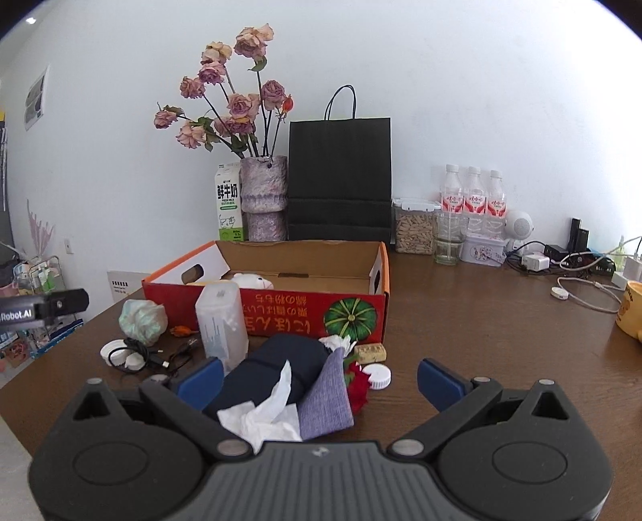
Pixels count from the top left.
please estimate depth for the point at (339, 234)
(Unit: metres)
roughly 0.727 metres
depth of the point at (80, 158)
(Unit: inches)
roughly 38.1 inches
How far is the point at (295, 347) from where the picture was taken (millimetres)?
roughly 298 millimetres
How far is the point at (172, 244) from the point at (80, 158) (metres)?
roughly 0.751 metres
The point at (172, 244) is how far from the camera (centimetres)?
roughly 100.5 centimetres
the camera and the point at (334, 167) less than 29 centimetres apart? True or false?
false
